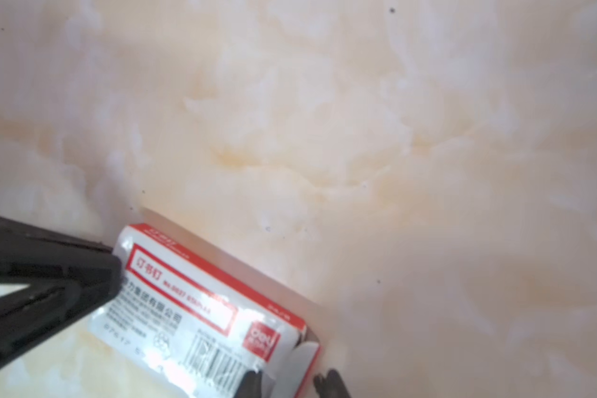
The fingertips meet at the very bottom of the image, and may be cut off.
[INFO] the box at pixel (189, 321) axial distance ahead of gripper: 0.7 inches
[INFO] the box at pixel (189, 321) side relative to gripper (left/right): left
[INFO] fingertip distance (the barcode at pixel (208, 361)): 1.1 inches
